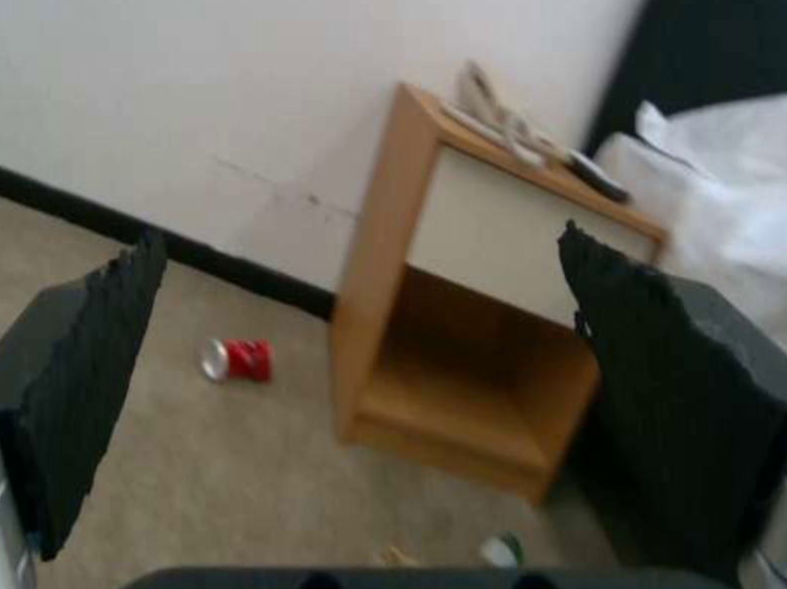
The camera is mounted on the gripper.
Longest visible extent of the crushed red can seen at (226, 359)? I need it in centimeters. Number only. 12.5
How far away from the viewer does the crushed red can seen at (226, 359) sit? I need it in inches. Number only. 33.1
